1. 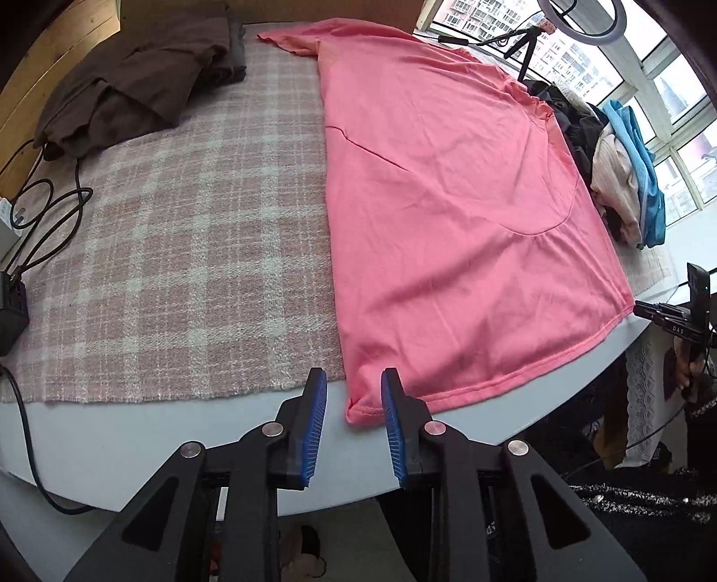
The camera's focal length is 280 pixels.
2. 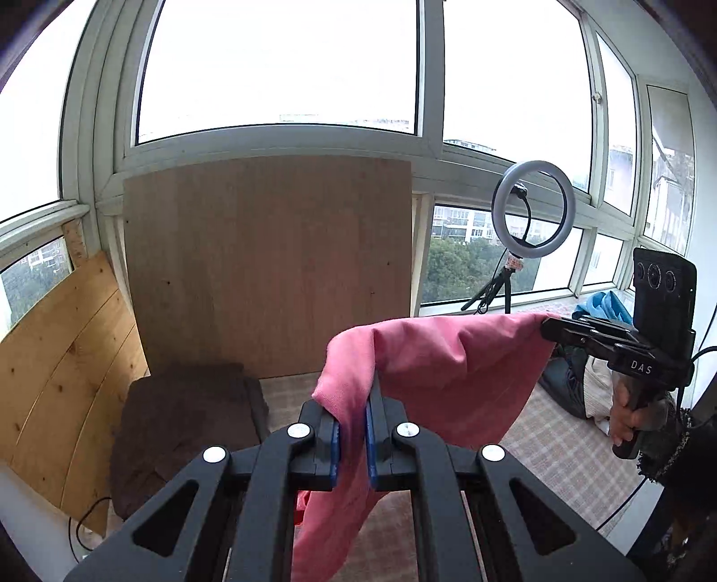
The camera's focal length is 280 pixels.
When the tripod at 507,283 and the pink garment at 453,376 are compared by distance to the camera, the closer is the pink garment.
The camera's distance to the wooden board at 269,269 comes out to 46 centimeters.
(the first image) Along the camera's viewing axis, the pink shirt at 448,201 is 21 centimeters out.
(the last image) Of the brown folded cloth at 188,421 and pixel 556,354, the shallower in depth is the brown folded cloth at 188,421.
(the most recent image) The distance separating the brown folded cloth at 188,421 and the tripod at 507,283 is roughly 77 centimeters.
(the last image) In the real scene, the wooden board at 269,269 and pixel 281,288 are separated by 4 centimeters, point to point.
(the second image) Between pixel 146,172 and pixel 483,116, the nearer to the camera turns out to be pixel 146,172.
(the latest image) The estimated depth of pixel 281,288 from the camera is 48 centimeters.
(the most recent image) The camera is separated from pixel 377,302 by 54 centimeters.
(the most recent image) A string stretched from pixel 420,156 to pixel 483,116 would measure 26 centimeters.
